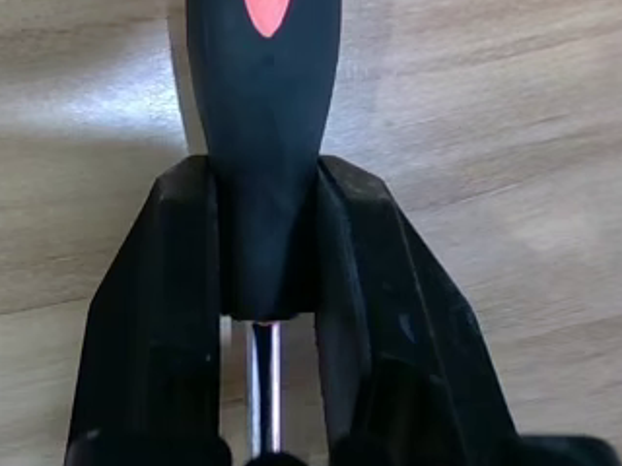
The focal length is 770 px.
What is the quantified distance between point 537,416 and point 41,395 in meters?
0.08

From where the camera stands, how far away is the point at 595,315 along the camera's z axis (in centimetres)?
13.8

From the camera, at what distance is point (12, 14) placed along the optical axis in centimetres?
11.3

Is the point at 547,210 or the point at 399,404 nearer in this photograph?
the point at 399,404

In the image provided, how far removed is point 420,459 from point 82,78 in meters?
0.08

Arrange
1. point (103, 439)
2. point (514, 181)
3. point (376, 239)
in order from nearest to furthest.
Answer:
point (103, 439), point (376, 239), point (514, 181)

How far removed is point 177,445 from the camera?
64 millimetres

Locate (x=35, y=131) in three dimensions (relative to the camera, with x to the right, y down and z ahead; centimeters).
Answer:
(-4.3, -1.6, 11.5)

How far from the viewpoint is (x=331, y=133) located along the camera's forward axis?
12.7 cm

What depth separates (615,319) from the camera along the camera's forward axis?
0.14m

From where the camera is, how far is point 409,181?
0.13 m

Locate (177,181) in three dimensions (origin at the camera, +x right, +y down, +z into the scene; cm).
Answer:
(-1.8, -0.7, 10.1)

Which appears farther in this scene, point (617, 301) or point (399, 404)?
point (617, 301)

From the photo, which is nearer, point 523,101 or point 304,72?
point 304,72

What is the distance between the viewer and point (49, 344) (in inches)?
4.57

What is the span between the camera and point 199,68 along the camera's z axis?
0.332 ft

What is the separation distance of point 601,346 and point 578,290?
1.0 centimetres

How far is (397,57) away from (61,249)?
0.208ft

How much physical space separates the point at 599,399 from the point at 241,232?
0.07 metres

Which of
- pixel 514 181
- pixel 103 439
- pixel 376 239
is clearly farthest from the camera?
pixel 514 181

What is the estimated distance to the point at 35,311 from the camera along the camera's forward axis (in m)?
0.12

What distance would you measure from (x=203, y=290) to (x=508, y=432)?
33 millimetres

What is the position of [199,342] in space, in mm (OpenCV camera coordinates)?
(-11, 11, 78)
